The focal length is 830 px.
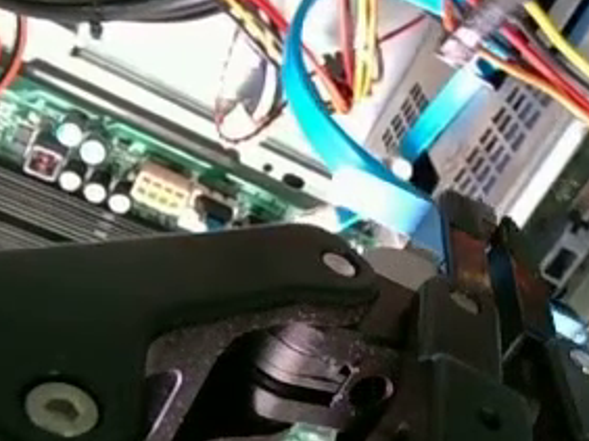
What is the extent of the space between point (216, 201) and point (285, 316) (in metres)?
0.222

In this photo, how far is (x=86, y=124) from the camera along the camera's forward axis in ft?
1.037

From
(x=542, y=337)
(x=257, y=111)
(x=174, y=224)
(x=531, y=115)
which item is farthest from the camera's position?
(x=174, y=224)

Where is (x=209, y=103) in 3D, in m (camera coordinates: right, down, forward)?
(-0.030, -0.043, 0.323)

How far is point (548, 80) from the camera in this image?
169mm

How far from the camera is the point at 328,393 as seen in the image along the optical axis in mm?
112

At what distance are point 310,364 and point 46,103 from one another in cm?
22.8

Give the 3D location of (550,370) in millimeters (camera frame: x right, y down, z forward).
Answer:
(38, 22, 118)

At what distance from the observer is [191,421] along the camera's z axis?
104mm

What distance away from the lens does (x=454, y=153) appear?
0.797 ft

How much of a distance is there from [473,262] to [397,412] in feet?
0.151

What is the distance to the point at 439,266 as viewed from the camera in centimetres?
13.8

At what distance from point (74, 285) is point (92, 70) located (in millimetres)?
240

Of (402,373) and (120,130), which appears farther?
(120,130)

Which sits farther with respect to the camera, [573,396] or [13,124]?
[13,124]

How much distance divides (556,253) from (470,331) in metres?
0.086

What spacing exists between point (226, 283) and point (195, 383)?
1.3 centimetres

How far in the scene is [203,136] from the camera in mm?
326

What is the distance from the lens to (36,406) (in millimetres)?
72

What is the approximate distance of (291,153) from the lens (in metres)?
0.330

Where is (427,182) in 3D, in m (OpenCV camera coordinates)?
(0.041, -0.012, 0.255)

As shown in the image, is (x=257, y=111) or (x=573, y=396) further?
(x=257, y=111)

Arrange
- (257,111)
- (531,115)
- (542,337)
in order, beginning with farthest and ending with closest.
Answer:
(257,111), (531,115), (542,337)
